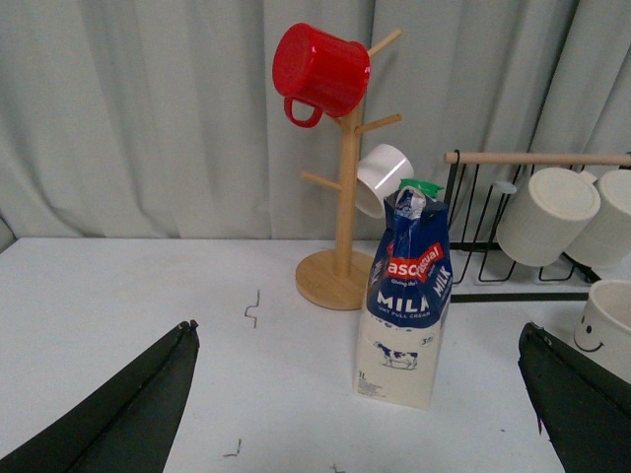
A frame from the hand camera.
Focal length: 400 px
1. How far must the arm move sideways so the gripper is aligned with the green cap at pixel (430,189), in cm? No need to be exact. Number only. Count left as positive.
-8
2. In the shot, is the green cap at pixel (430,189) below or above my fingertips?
above
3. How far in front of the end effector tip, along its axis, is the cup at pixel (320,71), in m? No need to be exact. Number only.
0.30
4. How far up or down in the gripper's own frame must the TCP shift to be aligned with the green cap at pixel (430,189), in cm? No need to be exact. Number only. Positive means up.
-5
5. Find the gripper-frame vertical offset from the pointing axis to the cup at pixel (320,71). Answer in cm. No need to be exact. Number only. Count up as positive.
3
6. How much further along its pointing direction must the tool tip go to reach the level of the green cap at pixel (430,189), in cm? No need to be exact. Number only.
20
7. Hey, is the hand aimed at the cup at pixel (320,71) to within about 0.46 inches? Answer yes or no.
no
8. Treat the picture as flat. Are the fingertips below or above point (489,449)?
above
